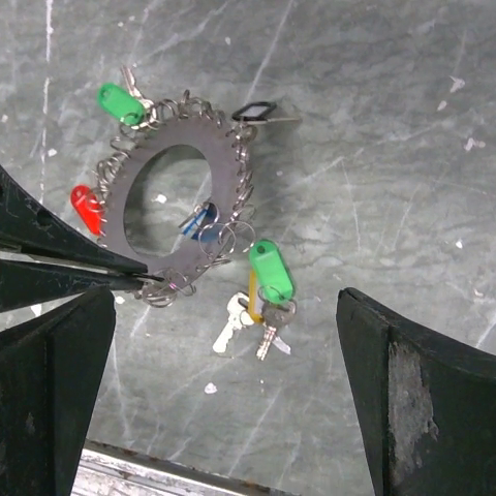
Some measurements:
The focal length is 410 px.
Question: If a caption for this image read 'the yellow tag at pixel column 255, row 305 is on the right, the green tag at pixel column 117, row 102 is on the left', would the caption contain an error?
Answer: no

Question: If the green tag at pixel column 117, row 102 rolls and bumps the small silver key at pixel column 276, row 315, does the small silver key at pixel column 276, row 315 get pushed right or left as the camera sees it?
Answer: right

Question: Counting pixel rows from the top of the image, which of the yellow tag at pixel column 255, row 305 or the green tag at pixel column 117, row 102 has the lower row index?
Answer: the green tag

